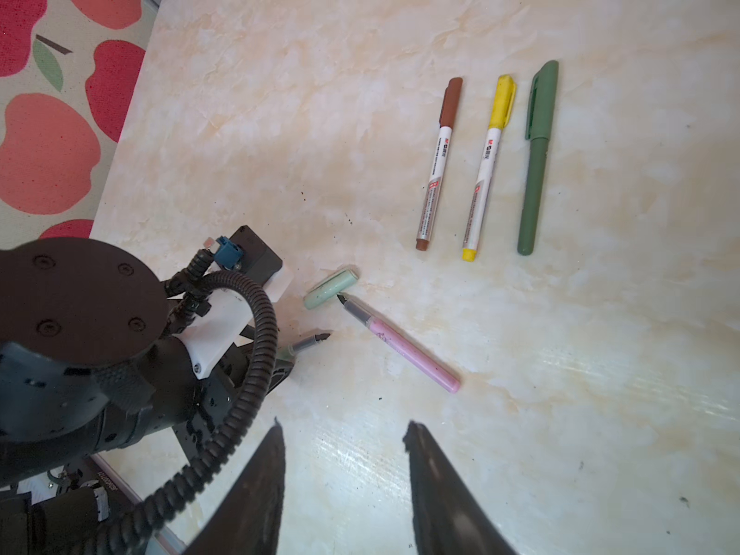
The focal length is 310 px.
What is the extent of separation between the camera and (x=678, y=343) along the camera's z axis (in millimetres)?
199

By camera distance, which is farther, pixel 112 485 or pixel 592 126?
pixel 112 485

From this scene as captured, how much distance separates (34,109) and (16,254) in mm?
600

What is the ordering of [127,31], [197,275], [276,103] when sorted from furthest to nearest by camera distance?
[127,31] → [276,103] → [197,275]

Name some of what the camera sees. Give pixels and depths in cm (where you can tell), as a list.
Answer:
- ribbed black conduit (264, 336)
- blue connector (228, 249): 20.1 cm

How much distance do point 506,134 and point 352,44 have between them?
7.89 inches

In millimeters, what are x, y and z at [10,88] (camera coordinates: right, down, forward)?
(-563, -276, 430)

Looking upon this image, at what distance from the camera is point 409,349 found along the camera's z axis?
0.25 meters

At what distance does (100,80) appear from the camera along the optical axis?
52.7 cm

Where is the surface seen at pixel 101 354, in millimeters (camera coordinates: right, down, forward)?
(-101, 27, 109)

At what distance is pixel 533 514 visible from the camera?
21.4cm

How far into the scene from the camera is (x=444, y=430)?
24.2 cm

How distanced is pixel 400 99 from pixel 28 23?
625mm

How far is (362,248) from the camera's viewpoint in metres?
0.29

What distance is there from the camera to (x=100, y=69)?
20.63 inches

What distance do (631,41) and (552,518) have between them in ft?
1.01

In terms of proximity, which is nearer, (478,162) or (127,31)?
(478,162)

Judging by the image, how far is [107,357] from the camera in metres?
0.11
